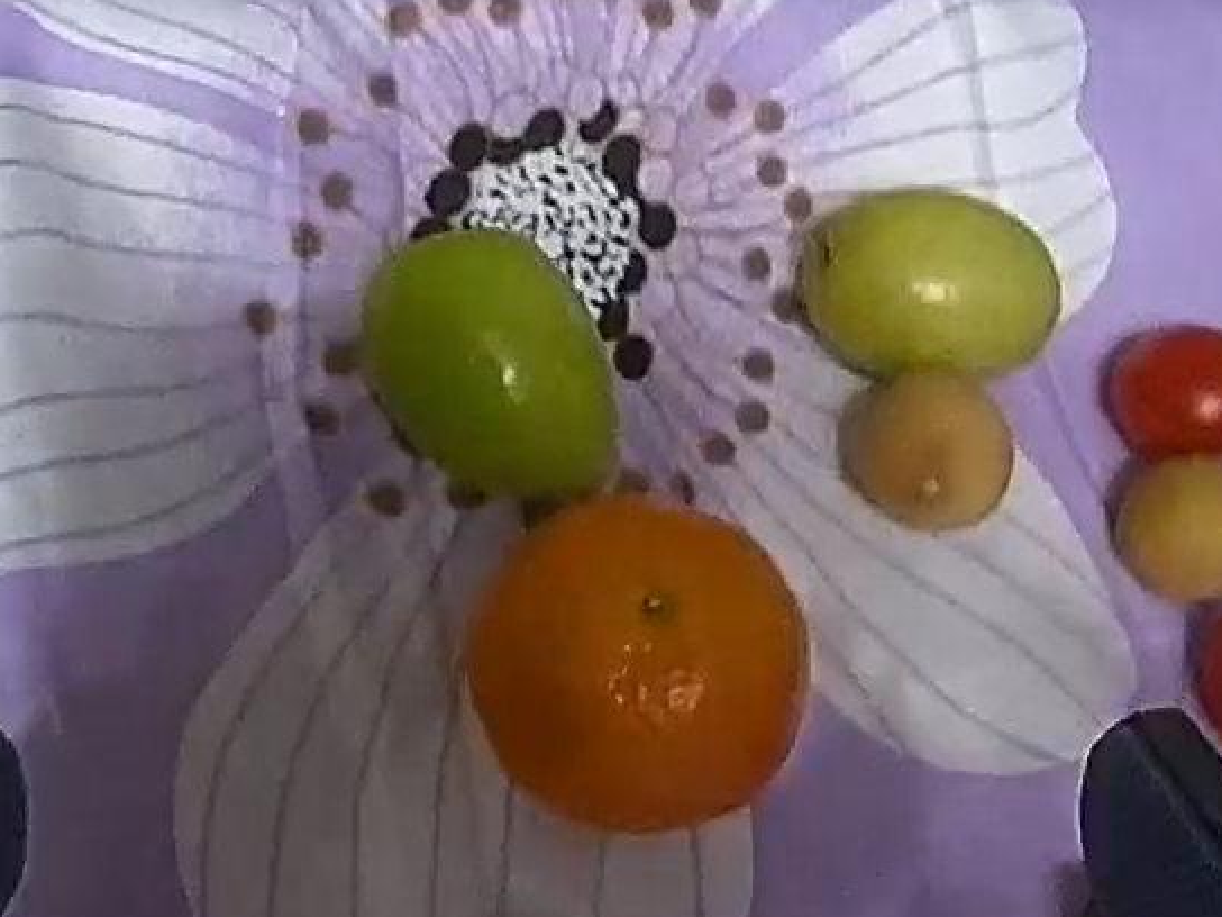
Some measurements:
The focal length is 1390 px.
How wide is the orange at pixel <639, 643> where the fingers would close on it? A rough figure will do. Answer: Close to 4 cm.
I'm trying to tell which is farther from the camera, the tomato at pixel <1189, 389> or the orange at pixel <639, 643>. Answer: The tomato, by depth.
